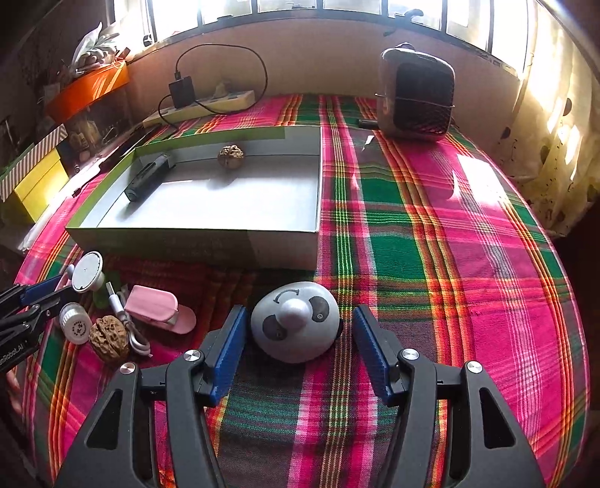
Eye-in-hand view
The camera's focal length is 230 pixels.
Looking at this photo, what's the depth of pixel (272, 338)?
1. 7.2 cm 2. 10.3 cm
2

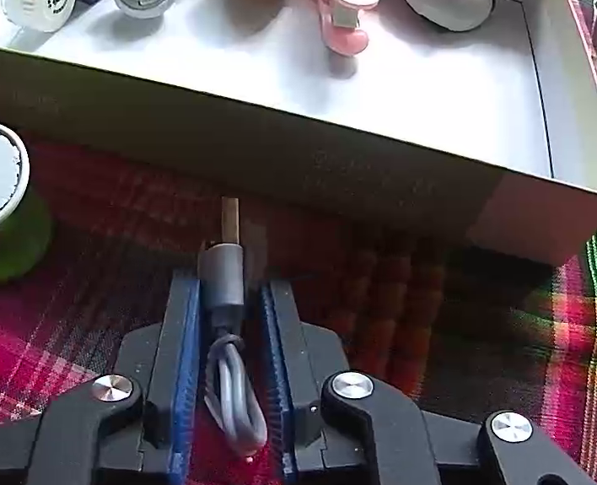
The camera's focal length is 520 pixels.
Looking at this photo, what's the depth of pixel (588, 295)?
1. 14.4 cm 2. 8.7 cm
1

